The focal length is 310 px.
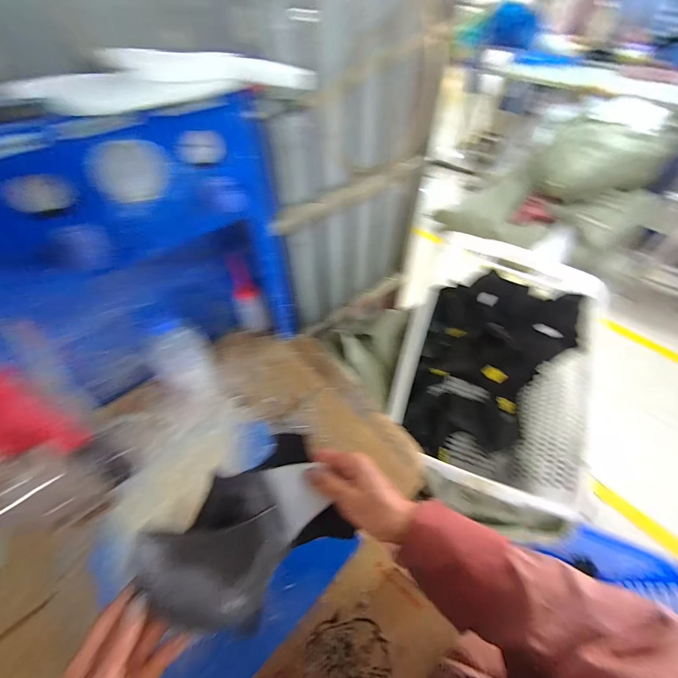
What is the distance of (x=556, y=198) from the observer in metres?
1.633

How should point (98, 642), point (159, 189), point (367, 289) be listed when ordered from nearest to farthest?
point (98, 642)
point (159, 189)
point (367, 289)

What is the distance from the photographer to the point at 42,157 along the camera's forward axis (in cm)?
27.8

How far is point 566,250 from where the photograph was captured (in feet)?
5.769

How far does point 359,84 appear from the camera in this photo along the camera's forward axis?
59.7 cm

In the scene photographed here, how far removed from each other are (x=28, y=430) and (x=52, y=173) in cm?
23.5

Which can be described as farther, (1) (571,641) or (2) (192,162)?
(2) (192,162)

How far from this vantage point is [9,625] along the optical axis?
1.358 feet

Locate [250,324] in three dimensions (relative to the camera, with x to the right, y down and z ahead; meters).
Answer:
(-0.192, -0.032, 0.678)

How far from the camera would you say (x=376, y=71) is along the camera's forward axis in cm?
60.3

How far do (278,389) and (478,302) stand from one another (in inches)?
23.24

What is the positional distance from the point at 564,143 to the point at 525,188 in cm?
23.5

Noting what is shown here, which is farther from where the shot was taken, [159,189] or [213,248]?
[213,248]

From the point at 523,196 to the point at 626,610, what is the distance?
6.044ft

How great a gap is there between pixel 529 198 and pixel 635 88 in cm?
84.0

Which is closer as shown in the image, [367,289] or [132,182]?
[132,182]

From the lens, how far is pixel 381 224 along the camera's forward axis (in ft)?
2.865

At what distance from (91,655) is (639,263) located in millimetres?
2321

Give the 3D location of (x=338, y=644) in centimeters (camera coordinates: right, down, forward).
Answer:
(0.0, 42.9, 43.8)

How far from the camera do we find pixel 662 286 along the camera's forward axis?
158.4cm

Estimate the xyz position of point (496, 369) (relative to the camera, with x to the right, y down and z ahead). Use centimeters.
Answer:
(40.9, 8.0, 81.0)

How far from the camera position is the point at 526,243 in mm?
1677

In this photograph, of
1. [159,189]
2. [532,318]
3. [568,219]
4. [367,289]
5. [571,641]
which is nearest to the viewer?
[571,641]
